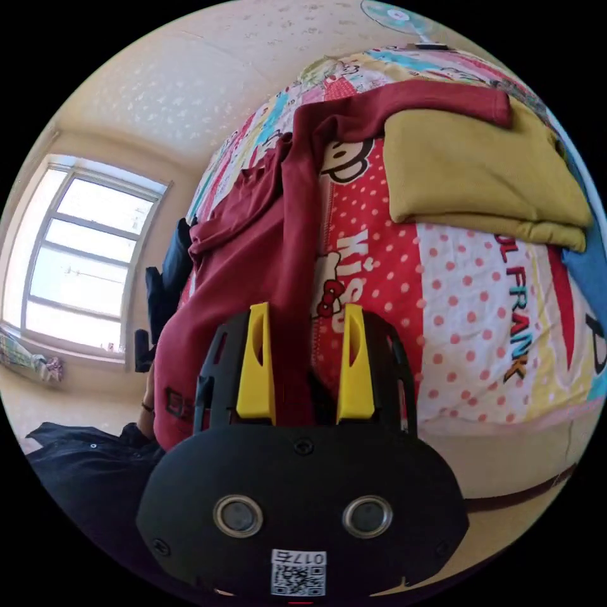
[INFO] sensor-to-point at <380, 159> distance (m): 0.179
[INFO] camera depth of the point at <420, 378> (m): 0.127
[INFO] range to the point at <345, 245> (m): 0.192
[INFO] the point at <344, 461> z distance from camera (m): 0.040
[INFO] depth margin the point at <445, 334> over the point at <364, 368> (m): 0.045
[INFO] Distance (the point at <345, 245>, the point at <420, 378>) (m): 0.158
